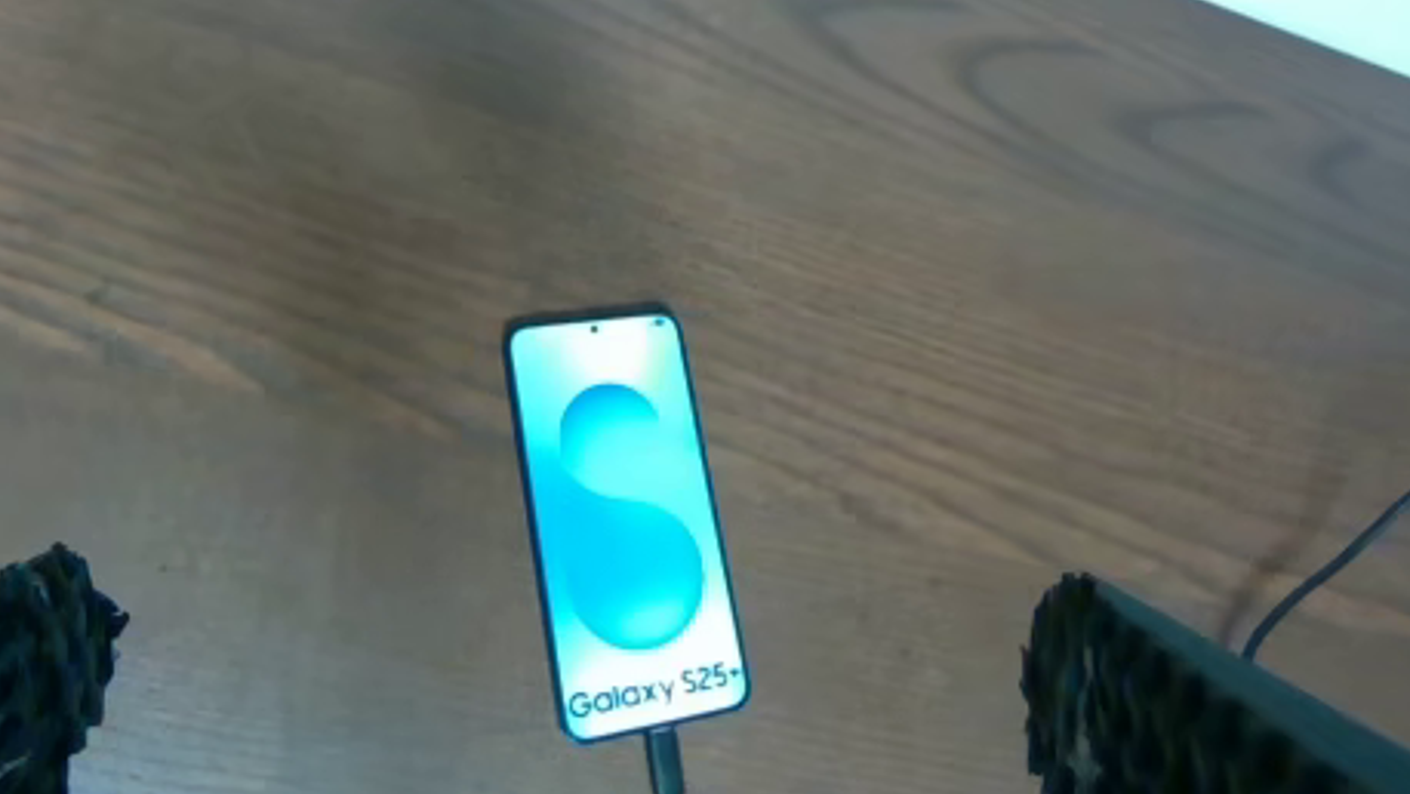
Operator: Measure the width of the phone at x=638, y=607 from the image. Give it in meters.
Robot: Around 0.07 m.
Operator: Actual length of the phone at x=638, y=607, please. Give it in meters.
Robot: Around 0.16 m.
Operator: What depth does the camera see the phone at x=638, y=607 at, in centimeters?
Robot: Around 38 cm.
